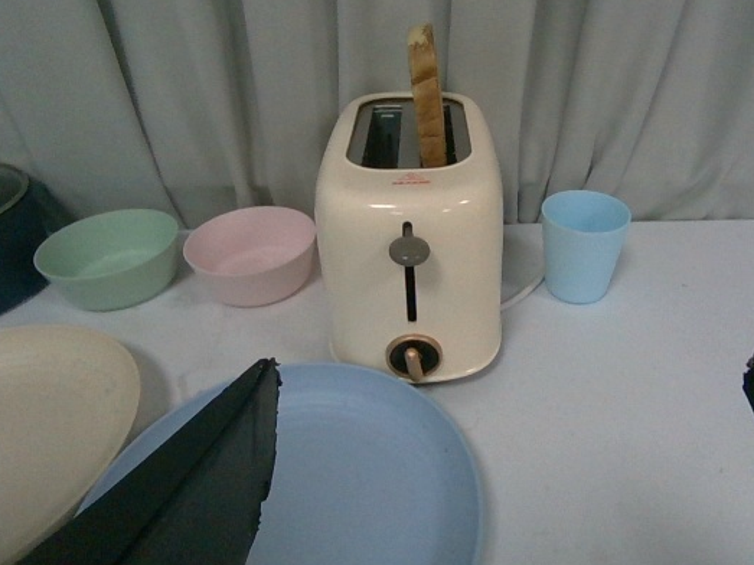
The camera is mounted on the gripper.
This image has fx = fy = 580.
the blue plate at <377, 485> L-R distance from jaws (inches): 2 to the left
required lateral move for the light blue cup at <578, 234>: right
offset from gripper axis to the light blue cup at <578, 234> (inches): 4 to the right, 7 down
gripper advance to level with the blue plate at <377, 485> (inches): 6
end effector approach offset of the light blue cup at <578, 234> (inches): 13
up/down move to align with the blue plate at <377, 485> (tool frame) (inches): 10 down
